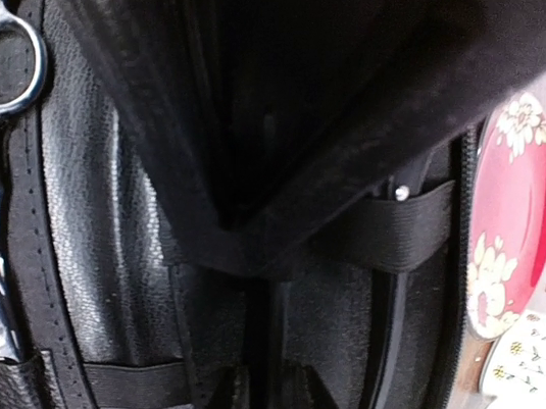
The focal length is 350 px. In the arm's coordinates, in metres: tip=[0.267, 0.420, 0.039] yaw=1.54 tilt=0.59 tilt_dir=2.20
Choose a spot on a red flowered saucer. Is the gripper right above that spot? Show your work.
Red flowered saucer: at (515, 193)
Spot straight below the gripper: (270, 381)
Offset right in the image: about 0.192 m
Offset up in the image: about 0.047 m
Image right, in the arm's axes = (cos(yaw), sin(yaw)) = (cos(1.54), sin(1.54)) = (0.031, 1.000)
Image up, in the arm's axes = (-sin(yaw), cos(yaw)) = (-1.000, 0.031)
Move = offset right * image right + offset up * image up = 0.192 * (0.031, 1.000) + 0.047 * (-1.000, 0.031) = (-0.041, 0.193) m
New position = tip + move = (0.267, 0.420) + (-0.041, 0.193) = (0.226, 0.613) m
Distance to move = sqrt((-0.041)^2 + 0.193^2) = 0.197 m
Lined up (within 0.02 m)? 0.197 >= 0.02, so no
